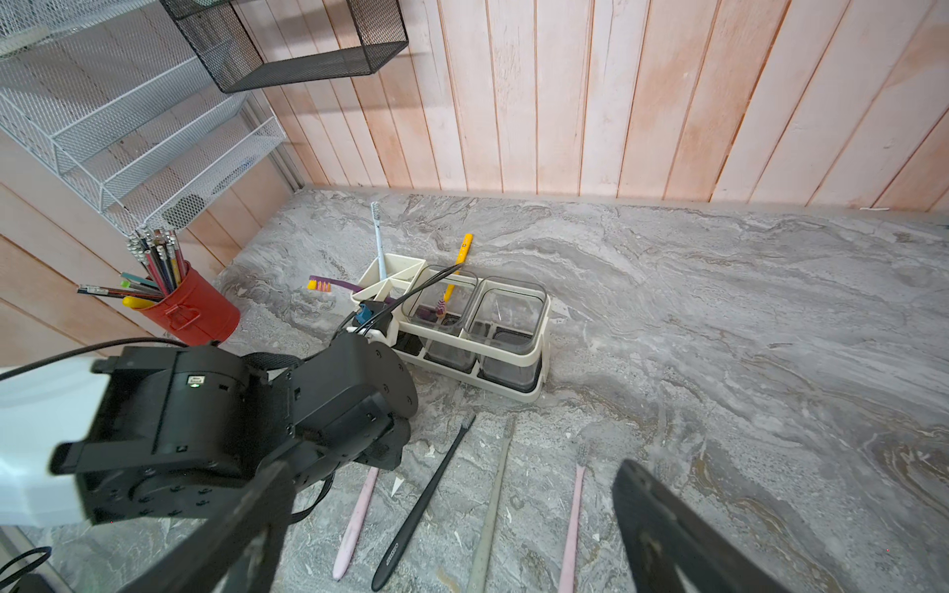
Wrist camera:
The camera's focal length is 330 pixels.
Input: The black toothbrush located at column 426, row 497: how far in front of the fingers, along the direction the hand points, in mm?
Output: ~164 millimetres
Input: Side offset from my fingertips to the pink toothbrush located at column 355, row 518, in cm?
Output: left: 11.1 centimetres
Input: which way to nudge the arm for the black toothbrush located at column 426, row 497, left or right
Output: left
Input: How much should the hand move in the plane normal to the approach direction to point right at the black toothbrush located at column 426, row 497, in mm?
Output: left: 33 millimetres, then down: 255 millimetres
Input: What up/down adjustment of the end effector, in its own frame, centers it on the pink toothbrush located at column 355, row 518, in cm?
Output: down: 28.2 centimetres
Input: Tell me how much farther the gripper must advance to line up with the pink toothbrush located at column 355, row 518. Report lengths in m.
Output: ~0.159 metres
